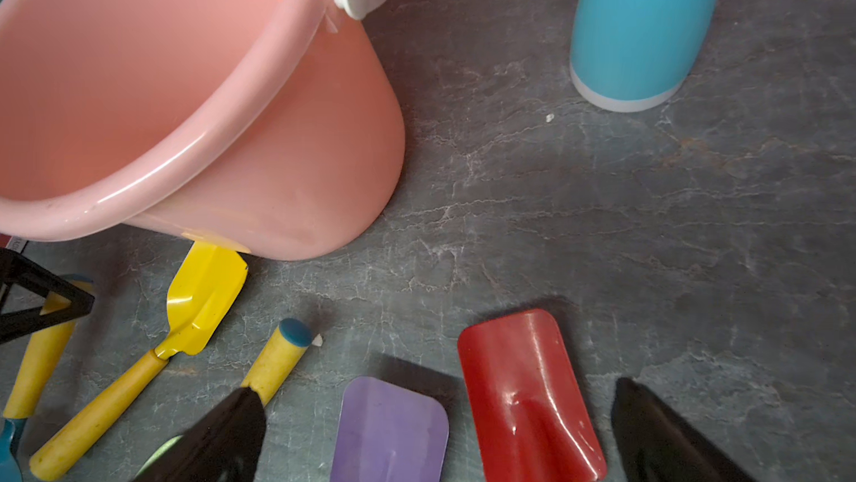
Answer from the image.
* **measured fingertip distance to the red shovel near [542, 454] (mm):** 167
* **TCP correction for the pink bucket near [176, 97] (mm; use signs: + is right and down):** [-191, -23]
* **the purple shovel near [393, 423] left-right relation to gripper:** left
* **wrist image vertical delta from the gripper axis to the purple shovel near [393, 423] (mm; positive means down):** 142
* **the pink bucket approach depth from the fingertips (mm):** 213
